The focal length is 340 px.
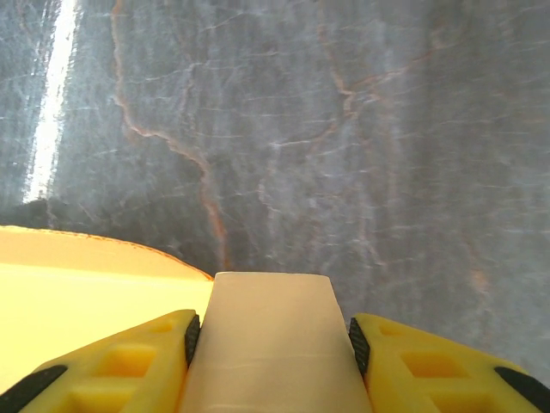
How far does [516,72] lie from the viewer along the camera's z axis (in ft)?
0.721

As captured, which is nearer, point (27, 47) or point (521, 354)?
point (27, 47)

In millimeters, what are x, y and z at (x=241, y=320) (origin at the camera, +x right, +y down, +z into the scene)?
(-10, 31, 89)

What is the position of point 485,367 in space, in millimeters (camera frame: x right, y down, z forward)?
(39, 31, 63)

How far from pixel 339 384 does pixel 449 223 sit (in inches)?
7.06

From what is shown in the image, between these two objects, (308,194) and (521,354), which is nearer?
(308,194)

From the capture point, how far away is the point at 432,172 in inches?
8.39

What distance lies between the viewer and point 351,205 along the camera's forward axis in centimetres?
20.4

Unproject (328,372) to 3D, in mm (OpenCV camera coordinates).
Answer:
(11, 37, 74)

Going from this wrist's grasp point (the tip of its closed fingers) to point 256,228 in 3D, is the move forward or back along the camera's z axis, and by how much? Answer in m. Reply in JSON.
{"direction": "forward", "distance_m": 0.100}

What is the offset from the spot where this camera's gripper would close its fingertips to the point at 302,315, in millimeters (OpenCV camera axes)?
(6, -4, 0)

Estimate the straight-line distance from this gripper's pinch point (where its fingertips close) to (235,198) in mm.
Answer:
106

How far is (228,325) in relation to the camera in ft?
0.285

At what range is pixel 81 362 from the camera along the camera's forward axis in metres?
0.065

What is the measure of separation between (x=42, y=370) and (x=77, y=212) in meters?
0.128

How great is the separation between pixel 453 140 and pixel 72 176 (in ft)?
0.733

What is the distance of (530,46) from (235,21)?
194 millimetres

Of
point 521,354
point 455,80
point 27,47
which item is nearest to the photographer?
point 27,47

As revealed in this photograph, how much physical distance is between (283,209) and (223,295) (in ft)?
0.325

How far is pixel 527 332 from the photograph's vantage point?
240 millimetres

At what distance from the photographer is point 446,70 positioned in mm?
209

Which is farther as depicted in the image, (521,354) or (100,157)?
(521,354)

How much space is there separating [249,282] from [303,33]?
5.80 inches

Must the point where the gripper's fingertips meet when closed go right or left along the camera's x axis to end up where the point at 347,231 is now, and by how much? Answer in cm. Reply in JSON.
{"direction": "right", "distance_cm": 4.2}

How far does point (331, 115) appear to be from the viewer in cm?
19.6

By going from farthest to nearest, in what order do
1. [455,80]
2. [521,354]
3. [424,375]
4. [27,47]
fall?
[521,354] > [455,80] > [27,47] > [424,375]

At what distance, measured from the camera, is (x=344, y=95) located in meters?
0.197
